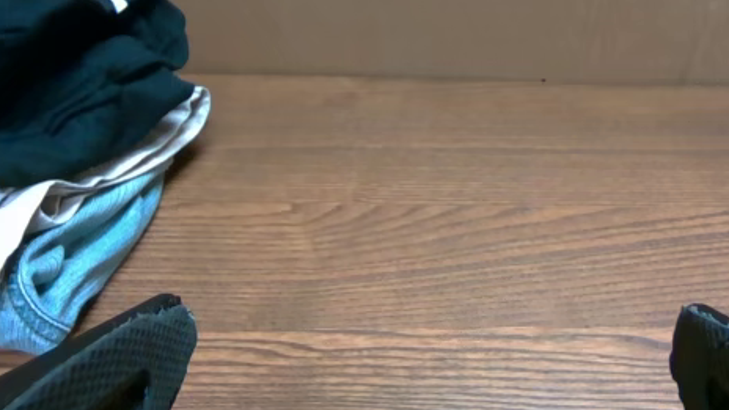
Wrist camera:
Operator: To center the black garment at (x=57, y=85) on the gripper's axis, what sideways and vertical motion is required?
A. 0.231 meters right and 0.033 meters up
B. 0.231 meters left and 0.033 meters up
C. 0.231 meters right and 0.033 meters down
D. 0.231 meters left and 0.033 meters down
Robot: D. 0.231 meters left and 0.033 meters down
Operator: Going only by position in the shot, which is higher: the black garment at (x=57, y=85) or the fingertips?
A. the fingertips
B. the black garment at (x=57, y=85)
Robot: B. the black garment at (x=57, y=85)
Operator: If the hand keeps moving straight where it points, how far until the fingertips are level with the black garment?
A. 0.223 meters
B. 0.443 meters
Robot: A. 0.223 meters
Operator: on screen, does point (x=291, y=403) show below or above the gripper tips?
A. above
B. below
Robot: B. below
